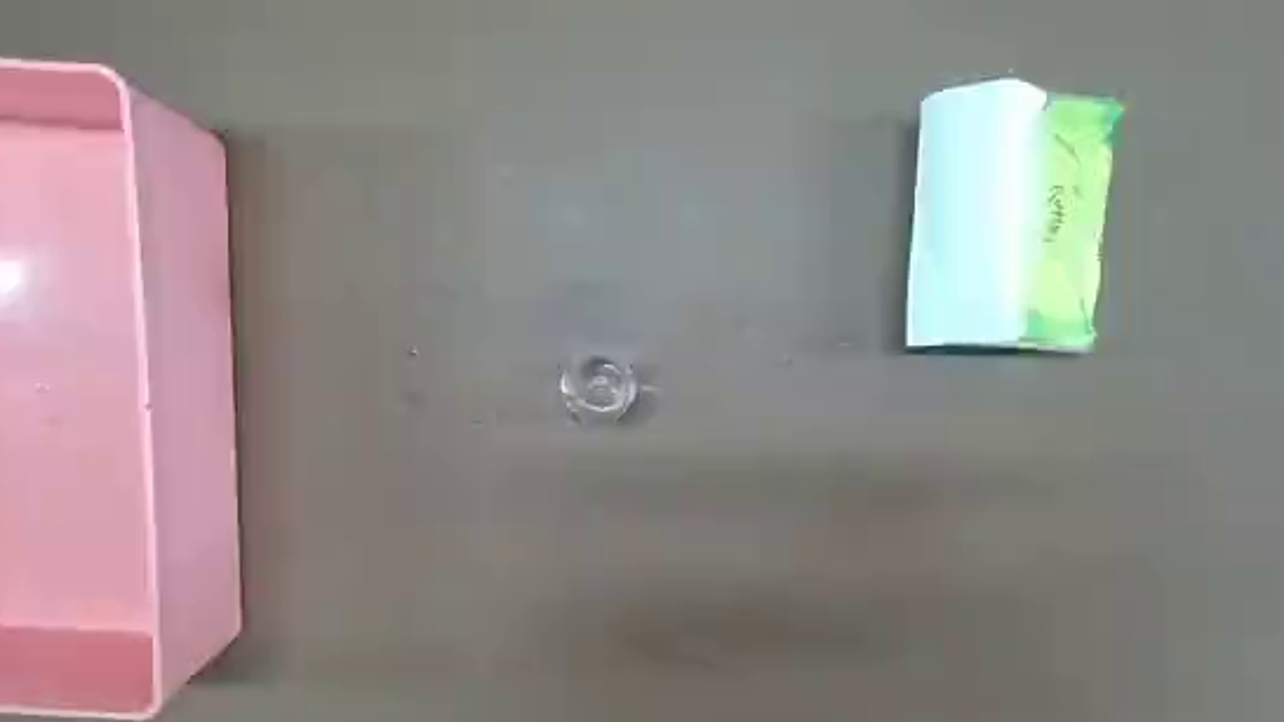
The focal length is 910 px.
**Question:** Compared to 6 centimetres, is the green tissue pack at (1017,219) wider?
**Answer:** Yes.

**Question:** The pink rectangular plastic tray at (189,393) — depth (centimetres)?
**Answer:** Around 48.2 centimetres.

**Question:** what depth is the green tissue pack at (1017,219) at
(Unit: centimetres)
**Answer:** The depth is 45.6 centimetres.

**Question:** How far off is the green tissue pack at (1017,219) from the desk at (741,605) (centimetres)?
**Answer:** I get 27.1 centimetres.

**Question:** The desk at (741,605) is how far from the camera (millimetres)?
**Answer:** It's roughly 567 millimetres from the lens.

